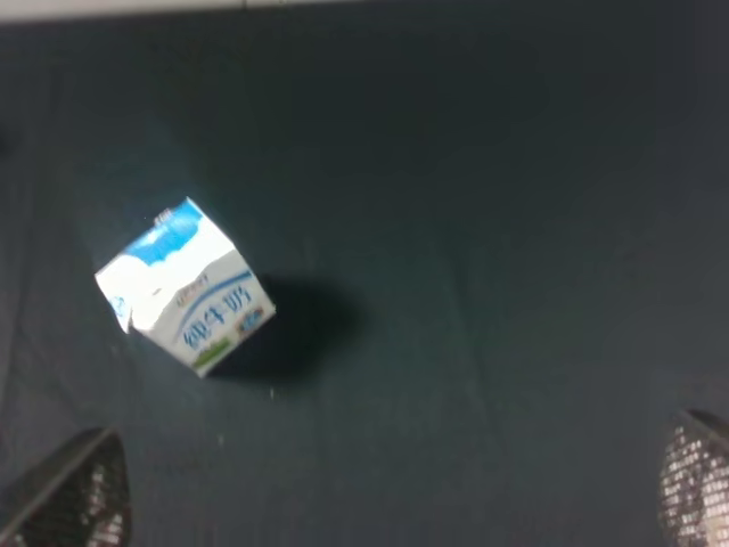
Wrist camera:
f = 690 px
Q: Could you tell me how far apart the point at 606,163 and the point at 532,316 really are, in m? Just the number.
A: 0.133
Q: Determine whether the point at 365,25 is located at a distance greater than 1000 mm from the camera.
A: No
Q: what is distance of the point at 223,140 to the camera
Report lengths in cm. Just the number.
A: 52.7
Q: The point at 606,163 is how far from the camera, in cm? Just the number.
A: 50.8
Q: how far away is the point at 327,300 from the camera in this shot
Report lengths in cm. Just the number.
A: 47.3
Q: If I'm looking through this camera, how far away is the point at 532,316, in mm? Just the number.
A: 464
